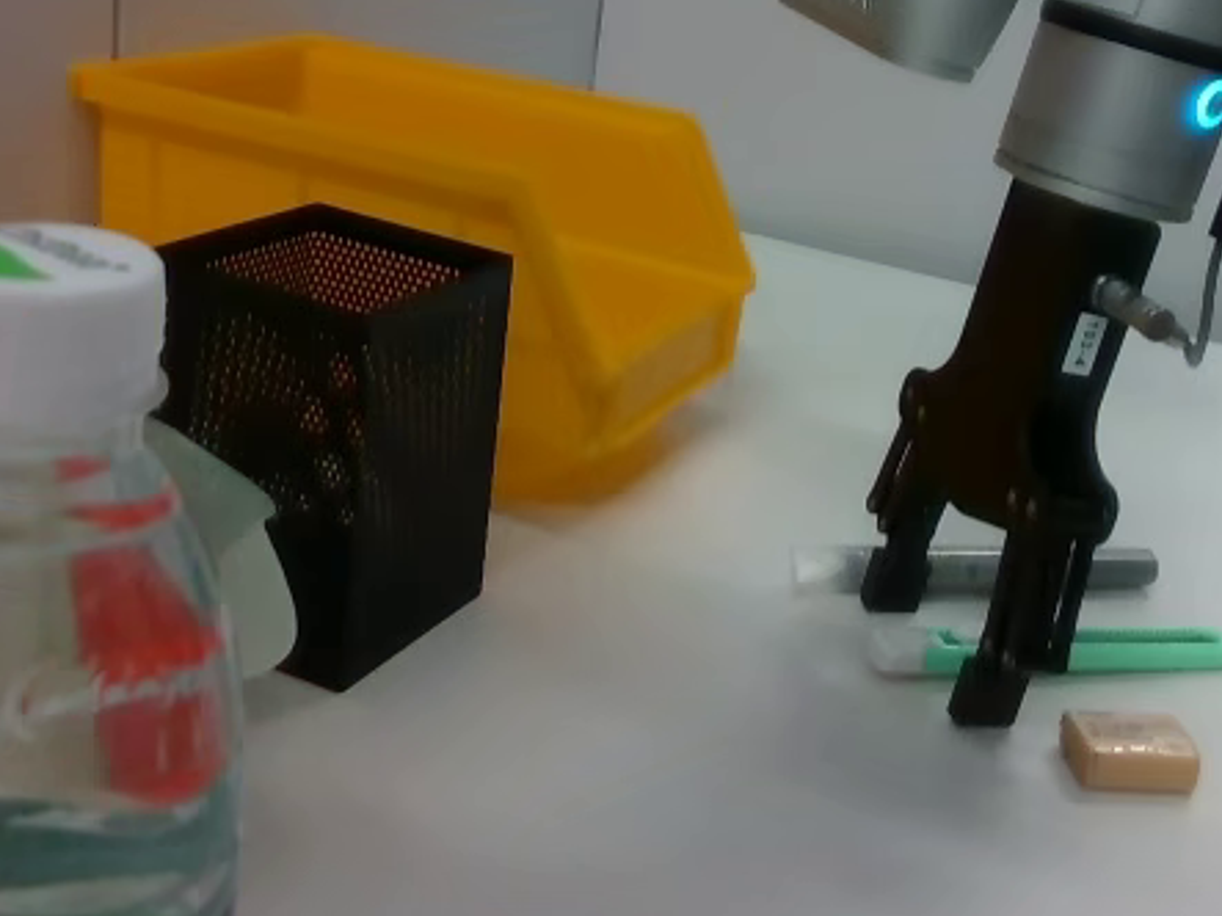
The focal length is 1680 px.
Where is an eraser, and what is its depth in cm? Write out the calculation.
Position in the image: (1118, 754)
Edge pixels: (1062, 749), (1199, 755)
Span in pixels = √((1199 - 1062)² + (755 - 749)²) = 137 px
Real span ≈ 3.6 cm
Distance = focal length × real span / span in pixels = 1680 × 3.6 / 137 = 44.1 cm
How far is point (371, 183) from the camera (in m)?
0.558
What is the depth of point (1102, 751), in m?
0.453
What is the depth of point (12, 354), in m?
0.211
